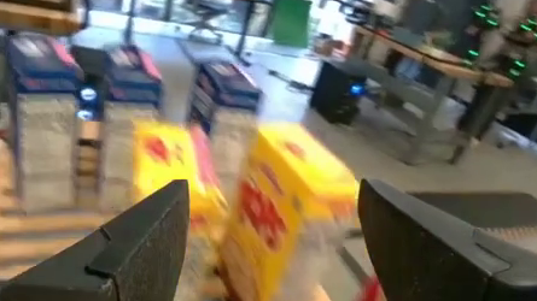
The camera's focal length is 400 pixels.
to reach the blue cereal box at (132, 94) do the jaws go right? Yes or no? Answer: No
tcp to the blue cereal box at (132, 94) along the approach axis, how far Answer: I'd say 18.5 centimetres.
